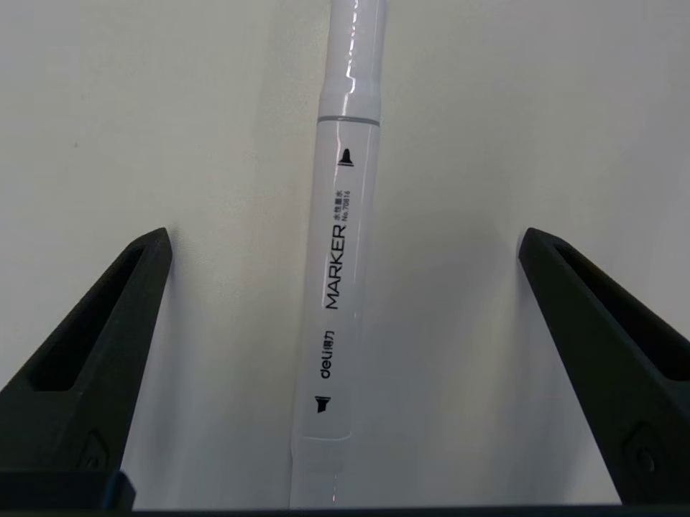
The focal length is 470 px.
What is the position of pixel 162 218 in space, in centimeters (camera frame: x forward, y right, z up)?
(12.9, -5.2, 1.1)

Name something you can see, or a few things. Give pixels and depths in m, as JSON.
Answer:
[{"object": "marker", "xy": [343, 252], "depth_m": 0.116}]

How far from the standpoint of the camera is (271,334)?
0.132m

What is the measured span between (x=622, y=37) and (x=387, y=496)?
0.474 feet

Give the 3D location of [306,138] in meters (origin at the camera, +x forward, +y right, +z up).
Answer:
(0.129, -0.011, 0.033)

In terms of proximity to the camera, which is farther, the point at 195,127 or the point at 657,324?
the point at 195,127

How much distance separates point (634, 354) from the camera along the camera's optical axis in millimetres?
81

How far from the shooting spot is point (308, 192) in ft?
0.425

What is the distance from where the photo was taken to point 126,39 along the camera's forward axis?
0.125 meters

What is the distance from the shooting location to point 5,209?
0.126m

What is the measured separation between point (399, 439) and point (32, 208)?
0.410ft

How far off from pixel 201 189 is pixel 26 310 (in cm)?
6.3

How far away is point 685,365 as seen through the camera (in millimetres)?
81

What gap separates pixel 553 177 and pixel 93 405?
0.124 meters

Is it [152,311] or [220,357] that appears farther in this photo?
[220,357]

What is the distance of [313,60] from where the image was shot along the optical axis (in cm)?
12.8

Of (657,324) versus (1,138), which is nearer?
(657,324)

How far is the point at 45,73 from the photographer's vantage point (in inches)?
4.91
